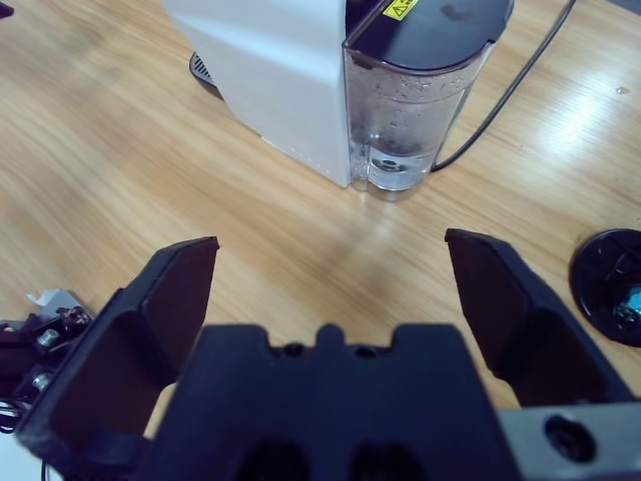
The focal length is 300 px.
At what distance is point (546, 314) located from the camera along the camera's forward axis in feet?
0.244

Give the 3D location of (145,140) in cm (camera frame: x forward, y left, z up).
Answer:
(37.6, 23.2, 14.4)

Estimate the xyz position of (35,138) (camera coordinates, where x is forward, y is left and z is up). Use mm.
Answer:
(397, 405, 160)

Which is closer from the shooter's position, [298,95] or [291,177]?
[298,95]

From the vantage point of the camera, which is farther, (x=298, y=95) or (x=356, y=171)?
(x=356, y=171)

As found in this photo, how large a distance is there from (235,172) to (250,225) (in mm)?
71

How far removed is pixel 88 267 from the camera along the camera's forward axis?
1.097ft

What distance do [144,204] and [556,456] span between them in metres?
0.406

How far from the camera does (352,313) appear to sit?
0.293 metres

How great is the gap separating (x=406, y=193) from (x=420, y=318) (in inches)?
4.97

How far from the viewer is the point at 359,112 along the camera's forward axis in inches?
8.35

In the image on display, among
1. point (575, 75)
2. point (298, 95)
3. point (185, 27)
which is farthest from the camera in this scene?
point (575, 75)

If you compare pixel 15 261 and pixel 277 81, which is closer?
pixel 277 81

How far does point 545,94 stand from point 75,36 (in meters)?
0.676

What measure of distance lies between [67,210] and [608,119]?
25.15 inches

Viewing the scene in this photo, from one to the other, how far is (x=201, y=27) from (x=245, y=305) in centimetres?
24.5

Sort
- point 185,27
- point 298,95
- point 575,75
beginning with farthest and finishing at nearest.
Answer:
point 575,75 → point 185,27 → point 298,95

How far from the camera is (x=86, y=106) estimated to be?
40.2 centimetres

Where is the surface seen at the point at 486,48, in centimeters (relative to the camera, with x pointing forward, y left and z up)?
(16.1, -8.6, 11.3)

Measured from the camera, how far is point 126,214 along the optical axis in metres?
0.348

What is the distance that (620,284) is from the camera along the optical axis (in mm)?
261

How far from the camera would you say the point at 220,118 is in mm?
374

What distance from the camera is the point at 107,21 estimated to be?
0.449 metres
